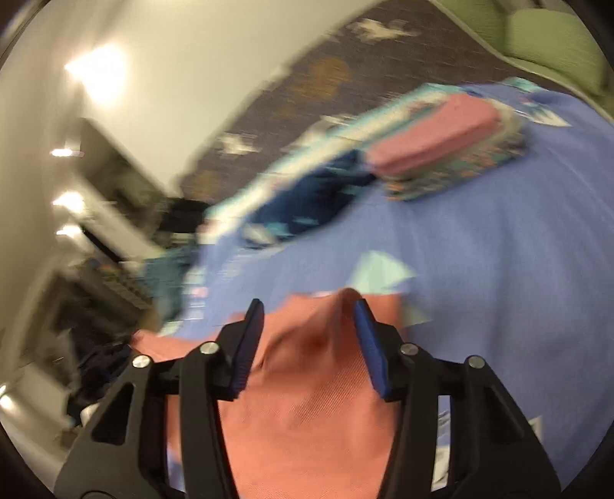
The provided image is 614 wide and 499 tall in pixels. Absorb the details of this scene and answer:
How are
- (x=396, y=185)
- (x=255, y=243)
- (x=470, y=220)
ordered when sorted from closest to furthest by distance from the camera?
(x=470, y=220)
(x=396, y=185)
(x=255, y=243)

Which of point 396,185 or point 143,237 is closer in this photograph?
point 396,185

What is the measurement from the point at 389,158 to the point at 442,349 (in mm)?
214

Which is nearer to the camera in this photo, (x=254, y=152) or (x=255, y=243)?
(x=255, y=243)

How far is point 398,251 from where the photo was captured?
0.249 meters

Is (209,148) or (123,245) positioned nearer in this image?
(209,148)

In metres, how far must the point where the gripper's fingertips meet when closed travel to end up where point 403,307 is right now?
0.117

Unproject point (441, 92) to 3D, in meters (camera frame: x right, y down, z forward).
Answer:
(0.415, -0.470, 0.535)

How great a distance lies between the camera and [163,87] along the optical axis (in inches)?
43.95

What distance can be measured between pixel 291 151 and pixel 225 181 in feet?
1.735

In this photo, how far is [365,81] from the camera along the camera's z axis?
2.526 ft

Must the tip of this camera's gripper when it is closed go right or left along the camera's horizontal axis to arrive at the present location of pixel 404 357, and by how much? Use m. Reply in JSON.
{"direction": "right", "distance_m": 0.033}

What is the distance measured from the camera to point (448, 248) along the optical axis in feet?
0.677

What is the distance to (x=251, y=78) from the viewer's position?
1.045 m

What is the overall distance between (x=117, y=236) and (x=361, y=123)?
3.492 meters

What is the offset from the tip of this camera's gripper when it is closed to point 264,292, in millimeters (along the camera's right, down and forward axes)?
(-70, 41, 241)

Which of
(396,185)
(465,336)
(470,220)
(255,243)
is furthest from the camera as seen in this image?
(255,243)

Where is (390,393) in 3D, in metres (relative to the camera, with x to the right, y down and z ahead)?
(0.027, 0.048, 0.062)

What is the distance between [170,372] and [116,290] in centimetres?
486.3

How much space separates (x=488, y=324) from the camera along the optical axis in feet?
0.447

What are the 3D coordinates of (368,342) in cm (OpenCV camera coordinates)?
(2.6, 4.1, 9.1)

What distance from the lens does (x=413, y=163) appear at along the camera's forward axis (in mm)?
251

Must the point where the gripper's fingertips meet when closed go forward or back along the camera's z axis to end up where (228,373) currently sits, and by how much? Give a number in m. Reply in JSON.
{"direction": "back", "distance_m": 0.061}

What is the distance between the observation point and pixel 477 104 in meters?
0.217

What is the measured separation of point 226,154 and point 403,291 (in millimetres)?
1282

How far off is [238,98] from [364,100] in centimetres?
76.7

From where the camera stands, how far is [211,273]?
2.729 feet
